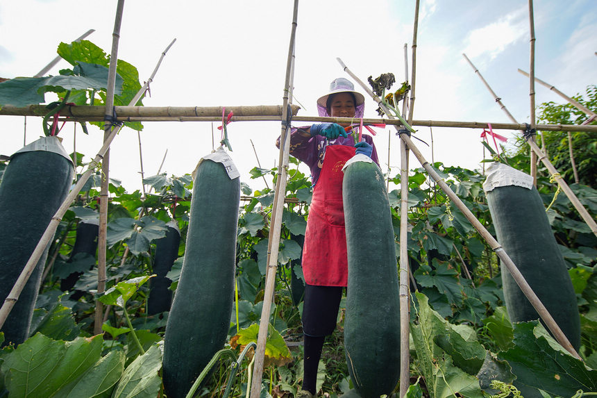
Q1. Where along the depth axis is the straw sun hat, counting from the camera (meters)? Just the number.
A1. 2.21

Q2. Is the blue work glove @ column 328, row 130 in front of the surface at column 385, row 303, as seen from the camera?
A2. No

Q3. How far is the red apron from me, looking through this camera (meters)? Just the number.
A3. 1.98

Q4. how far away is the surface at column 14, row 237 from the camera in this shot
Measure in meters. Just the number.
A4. 1.51

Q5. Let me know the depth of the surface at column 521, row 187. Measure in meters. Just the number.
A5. 1.85

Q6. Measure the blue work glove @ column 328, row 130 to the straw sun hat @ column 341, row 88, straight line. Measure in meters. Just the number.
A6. 0.47

